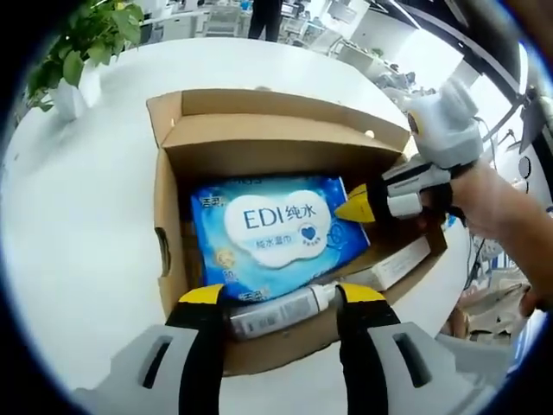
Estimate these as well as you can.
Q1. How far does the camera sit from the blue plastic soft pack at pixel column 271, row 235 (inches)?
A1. 6.3 in

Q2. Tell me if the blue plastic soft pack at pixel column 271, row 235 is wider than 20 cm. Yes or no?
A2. No

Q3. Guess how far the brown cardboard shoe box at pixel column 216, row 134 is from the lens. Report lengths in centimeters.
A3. 13.7 cm

